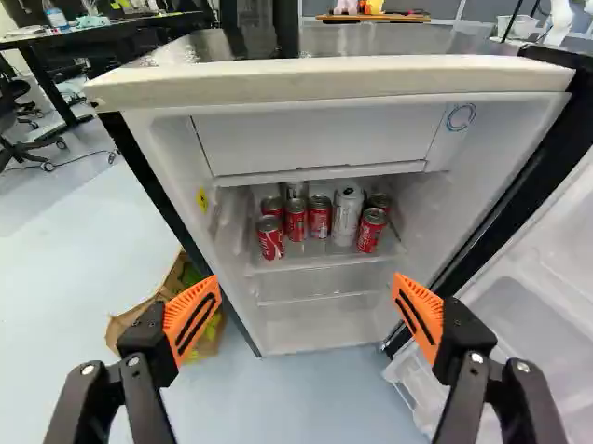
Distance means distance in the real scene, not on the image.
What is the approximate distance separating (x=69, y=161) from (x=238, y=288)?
7.343 feet

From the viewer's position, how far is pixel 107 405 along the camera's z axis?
0.330ft

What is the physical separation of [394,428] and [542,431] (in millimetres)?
756

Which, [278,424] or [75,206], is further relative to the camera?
[75,206]

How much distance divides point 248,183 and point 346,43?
0.225 metres

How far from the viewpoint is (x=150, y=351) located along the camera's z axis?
10.8 cm

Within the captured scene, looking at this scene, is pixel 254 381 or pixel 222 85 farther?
pixel 254 381

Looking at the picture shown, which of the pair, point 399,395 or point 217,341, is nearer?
point 399,395

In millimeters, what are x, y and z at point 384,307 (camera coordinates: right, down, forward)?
(287, 280, 696)

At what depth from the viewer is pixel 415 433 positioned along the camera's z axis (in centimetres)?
57.4

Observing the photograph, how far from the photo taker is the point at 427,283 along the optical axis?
0.455 metres

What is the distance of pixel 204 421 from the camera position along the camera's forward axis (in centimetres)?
62.2

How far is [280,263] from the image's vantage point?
524mm

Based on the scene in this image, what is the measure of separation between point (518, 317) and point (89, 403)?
401 mm

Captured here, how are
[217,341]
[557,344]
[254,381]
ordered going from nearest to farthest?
[557,344] < [254,381] < [217,341]

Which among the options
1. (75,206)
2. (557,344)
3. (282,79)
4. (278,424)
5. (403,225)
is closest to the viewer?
(282,79)

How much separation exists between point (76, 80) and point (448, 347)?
5.304 metres

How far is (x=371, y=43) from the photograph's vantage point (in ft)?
0.877

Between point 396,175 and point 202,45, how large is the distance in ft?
1.482

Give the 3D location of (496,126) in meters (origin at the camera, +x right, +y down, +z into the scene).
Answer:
(0.254, -0.122, 0.272)

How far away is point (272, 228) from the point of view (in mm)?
470

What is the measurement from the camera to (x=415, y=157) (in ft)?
1.126

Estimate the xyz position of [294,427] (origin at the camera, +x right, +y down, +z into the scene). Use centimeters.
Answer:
(-0.7, 59.0, 60.2)
